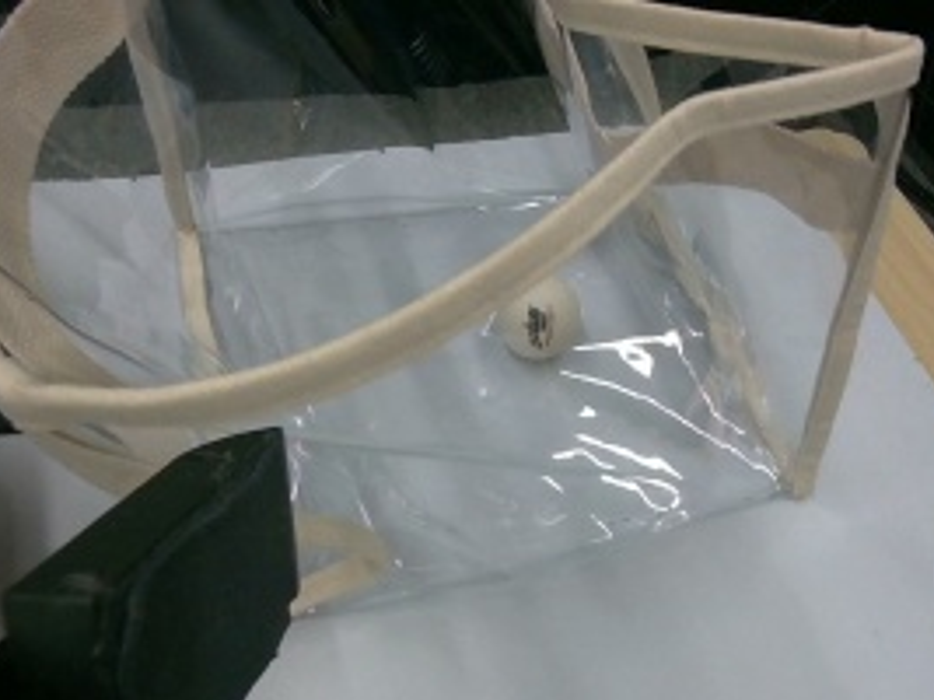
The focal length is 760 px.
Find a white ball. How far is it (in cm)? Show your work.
Pixel: (536, 323)
Endpoints: (510, 344), (578, 301)
Size in pixels = sqrt((578 - 510)^2 + (344 - 301)^2) = 80 px
Real size: about 3.9 cm
Depth = focal length * real size / size in pixels = 760 * 3.9 / 80 = 37.0 cm
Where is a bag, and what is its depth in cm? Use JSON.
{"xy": [337, 236], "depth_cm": 38.6}
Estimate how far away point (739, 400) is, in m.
0.38
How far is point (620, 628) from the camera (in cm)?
30.4
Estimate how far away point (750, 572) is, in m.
0.33
